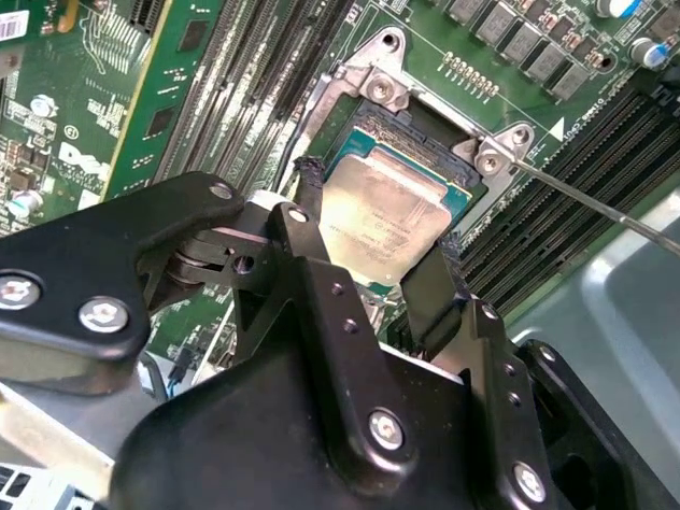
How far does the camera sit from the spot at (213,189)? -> ~104mm.
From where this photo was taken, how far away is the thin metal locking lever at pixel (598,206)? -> ~112mm.
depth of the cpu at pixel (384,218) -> ~142mm.
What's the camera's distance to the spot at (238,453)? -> ~56mm.
